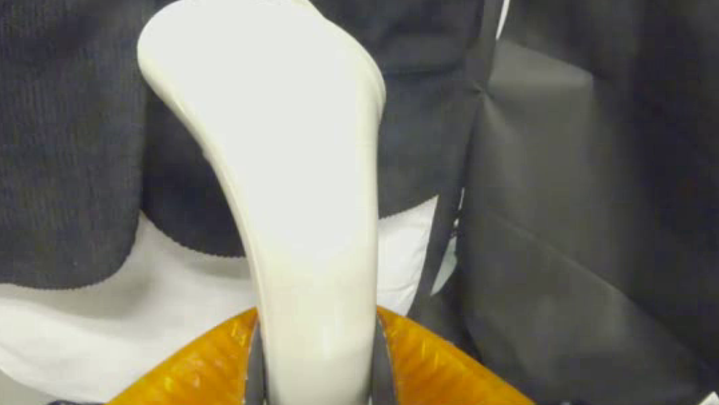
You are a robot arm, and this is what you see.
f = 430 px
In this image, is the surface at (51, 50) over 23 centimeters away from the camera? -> no
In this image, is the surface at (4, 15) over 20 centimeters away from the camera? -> no
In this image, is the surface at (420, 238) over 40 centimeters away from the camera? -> no
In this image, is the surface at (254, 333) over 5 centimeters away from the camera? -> yes
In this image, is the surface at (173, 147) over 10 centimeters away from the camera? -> yes
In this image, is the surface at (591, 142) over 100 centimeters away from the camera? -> no
